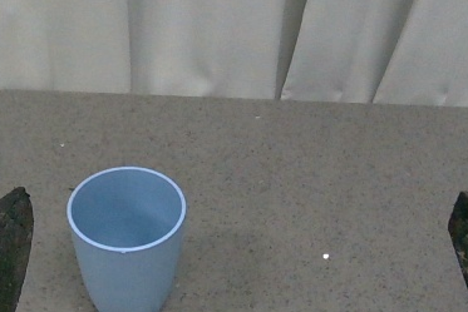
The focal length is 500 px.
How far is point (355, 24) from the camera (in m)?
0.61
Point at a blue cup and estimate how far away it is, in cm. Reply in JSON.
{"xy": [126, 213], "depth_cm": 39.2}
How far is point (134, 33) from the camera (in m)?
0.62
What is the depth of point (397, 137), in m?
0.61
